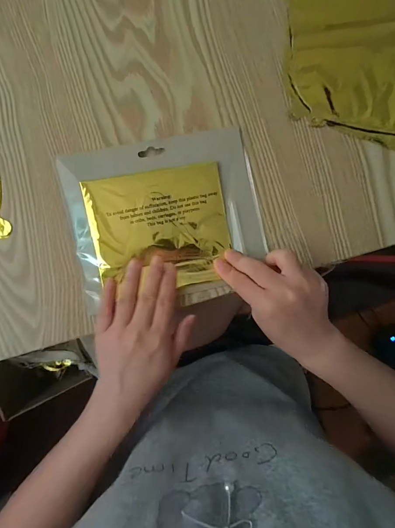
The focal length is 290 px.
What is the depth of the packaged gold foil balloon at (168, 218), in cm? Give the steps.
Edge pixels: (74, 242), (257, 203)
Actual span: about 19.6 cm
Span in pixels = sqrt((257 - 74)^2 + (242 - 203)^2) = 187 px
Depth = focal length * actual span / span in pixels = 290 * 19.6 / 187 = 30.4 cm
